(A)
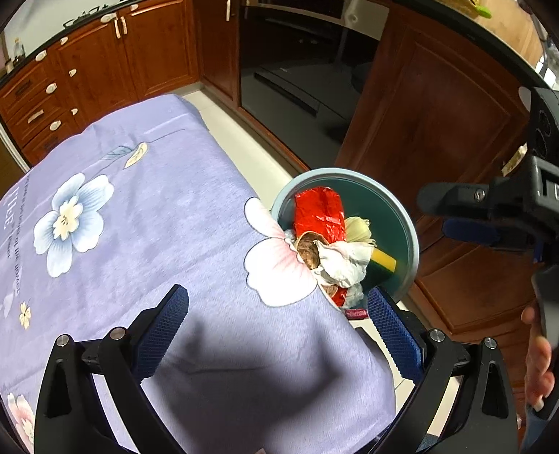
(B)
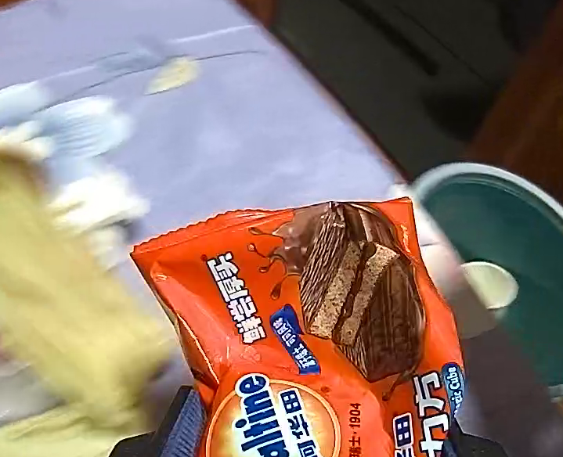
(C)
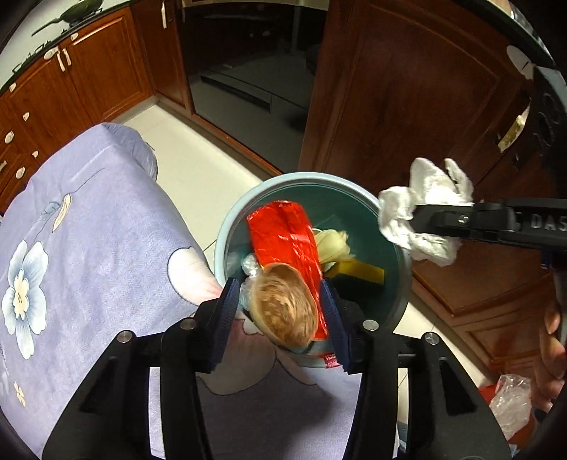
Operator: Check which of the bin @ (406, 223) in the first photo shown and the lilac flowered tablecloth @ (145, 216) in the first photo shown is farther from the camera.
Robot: The bin
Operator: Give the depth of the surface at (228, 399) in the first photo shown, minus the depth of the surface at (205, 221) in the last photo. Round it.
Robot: -58 cm
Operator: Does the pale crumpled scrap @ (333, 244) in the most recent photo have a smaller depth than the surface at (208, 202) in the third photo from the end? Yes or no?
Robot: No
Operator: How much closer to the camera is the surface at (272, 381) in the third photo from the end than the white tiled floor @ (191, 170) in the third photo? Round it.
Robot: 67 cm
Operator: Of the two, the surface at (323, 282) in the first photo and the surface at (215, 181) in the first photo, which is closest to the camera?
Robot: The surface at (215, 181) in the first photo
